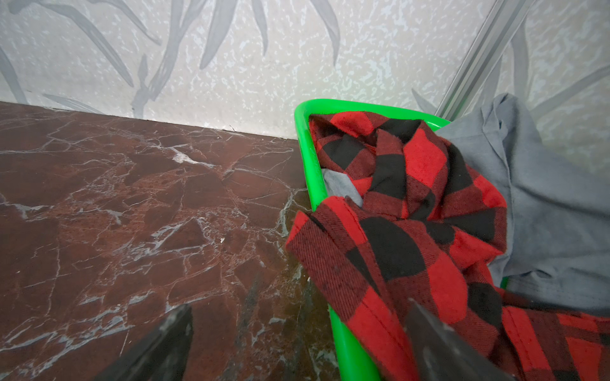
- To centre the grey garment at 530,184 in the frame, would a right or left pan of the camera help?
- right
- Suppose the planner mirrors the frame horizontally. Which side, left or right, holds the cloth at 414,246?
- left
